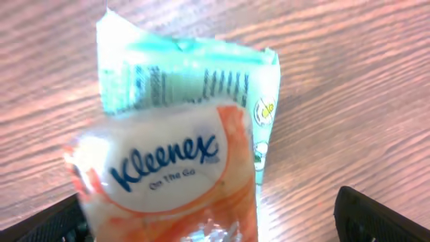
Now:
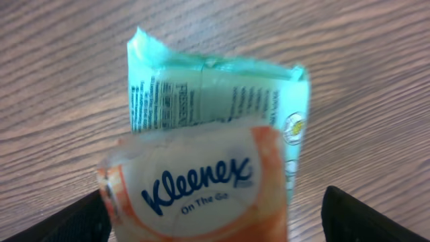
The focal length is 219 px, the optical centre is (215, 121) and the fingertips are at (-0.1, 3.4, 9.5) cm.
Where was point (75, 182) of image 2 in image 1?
[53, 172]
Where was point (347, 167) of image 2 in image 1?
[322, 152]
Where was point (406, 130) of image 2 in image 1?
[377, 116]
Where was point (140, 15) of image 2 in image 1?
out of view
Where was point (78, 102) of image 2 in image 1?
[53, 90]
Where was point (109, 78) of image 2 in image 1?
[86, 65]
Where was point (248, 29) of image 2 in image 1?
[227, 17]
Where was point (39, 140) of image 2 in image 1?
[10, 129]
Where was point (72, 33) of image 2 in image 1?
[43, 17]
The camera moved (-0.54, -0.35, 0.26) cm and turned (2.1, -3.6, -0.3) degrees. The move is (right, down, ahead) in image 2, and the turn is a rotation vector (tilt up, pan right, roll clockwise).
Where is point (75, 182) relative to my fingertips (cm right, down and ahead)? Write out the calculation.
Same point in image 1: (53, 172)
Lens distortion: small
Corrected for the turn = (53, 172) rotated by (-2.1, 3.6, 0.3) degrees = (72, 177)
Parallax in y = 177 − 182 = -5 px, too small to triangulate
Depth by eye ≈ 18.9 cm
Right of the camera ≈ -12.3 cm
Down from the camera ≈ 5.3 cm
Offset = (right, down, depth) − fingertips = (-12.3, 5.3, 18.9) − (-0.1, 3.4, 9.5) = (-12.2, 1.9, 9.4) cm
If I closed now, would that point be between the fingertips? no
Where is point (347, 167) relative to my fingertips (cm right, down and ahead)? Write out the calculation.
Same point in image 1: (322, 152)
Lens distortion: small
Corrected for the turn = (322, 152) rotated by (-2.1, 3.6, 0.3) degrees = (340, 162)
Parallax in x = 340 − 347 = -7 px, too small to triangulate
Depth by eye ≈ 21.1 cm
Right of the camera = (x − centre x) × depth ÷ focal length = (347 − 215) × 21.1 ÷ 219 = 12.7 cm
Down from the camera = (y − centre y) × depth ÷ focal length = (167 − 121) × 21.1 ÷ 219 = 4.4 cm
Offset = (right, down, depth) − fingertips = (12.7, 4.4, 21.1) − (-0.1, 3.4, 9.5) = (12.8, 1.0, 11.6) cm
If I closed now, would that point be between the fingertips? no
